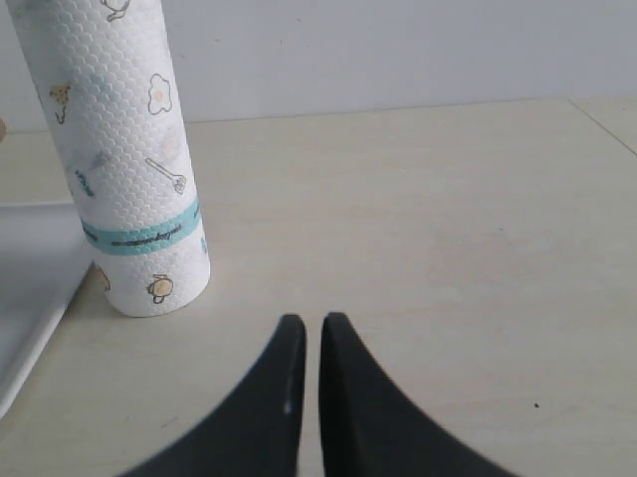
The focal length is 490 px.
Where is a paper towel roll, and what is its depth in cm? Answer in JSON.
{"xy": [96, 54], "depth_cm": 27.0}
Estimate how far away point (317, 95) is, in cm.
66.3
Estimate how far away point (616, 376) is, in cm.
30.8
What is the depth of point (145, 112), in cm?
29.8
